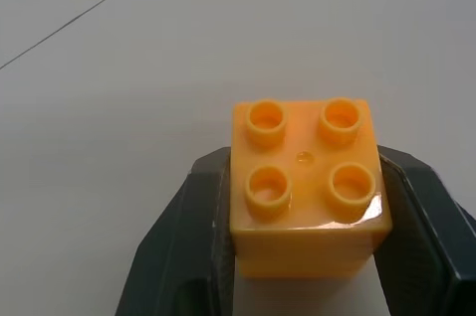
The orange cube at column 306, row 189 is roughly 3.0 cm across.
